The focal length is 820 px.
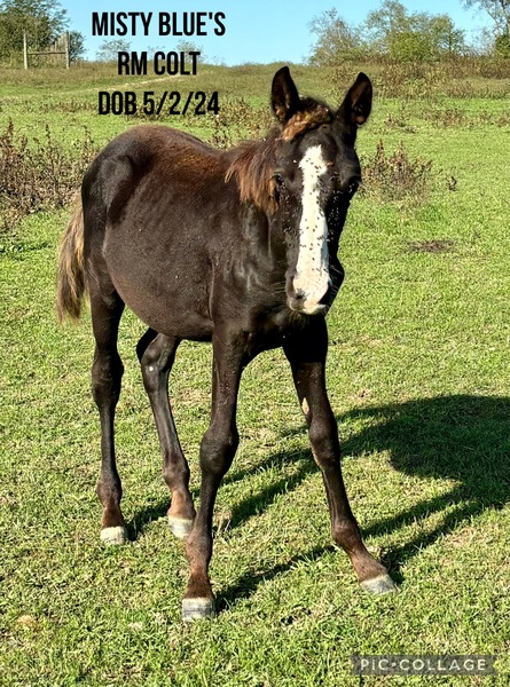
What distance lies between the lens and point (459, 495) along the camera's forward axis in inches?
178

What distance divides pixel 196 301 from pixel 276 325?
0.49m

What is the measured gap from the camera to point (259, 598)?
3604 millimetres

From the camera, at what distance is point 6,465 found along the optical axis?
4941 millimetres

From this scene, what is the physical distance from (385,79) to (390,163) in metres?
15.7

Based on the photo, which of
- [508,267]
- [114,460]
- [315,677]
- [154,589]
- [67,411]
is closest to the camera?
[315,677]

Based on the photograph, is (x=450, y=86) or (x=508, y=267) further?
(x=450, y=86)

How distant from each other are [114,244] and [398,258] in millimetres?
5928

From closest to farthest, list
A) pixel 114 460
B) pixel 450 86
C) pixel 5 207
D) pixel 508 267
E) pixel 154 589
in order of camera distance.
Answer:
pixel 154 589 < pixel 114 460 < pixel 508 267 < pixel 5 207 < pixel 450 86

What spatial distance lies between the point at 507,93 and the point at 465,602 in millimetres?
26520

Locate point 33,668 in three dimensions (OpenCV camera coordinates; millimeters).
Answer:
(-864, 1269, 3189)

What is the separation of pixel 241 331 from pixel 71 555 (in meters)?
1.50

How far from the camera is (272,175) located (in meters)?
3.14

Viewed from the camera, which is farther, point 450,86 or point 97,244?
point 450,86

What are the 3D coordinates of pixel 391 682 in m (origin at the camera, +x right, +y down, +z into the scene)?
(0.51, 1.27, 3.05)

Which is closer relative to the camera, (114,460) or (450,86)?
(114,460)

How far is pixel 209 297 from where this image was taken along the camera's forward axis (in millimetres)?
3629

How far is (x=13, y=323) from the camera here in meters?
7.68

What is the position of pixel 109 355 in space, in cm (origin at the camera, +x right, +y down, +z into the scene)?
(-80, 7, 448)

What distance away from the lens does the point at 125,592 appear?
369 centimetres

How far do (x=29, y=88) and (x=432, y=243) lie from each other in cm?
2259

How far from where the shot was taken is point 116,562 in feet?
12.9

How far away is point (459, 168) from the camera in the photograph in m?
15.1
